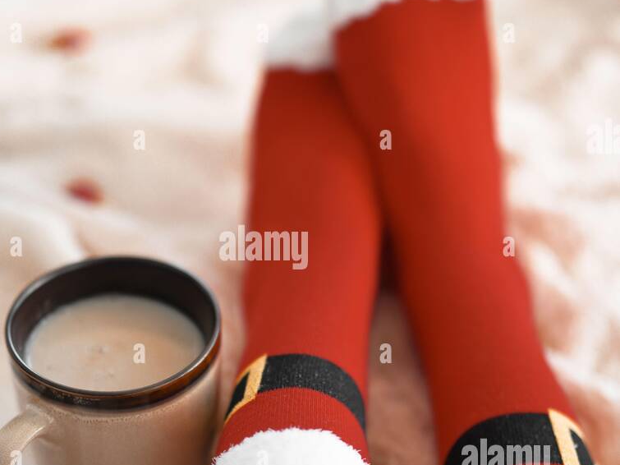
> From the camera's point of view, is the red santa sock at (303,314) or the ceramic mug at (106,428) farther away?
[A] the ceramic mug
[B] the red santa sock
[B]
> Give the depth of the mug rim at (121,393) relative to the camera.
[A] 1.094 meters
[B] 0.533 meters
[B]
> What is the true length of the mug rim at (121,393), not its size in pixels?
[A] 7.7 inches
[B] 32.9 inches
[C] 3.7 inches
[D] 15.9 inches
[C]
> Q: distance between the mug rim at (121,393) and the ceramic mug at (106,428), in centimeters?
2.0 centimeters.
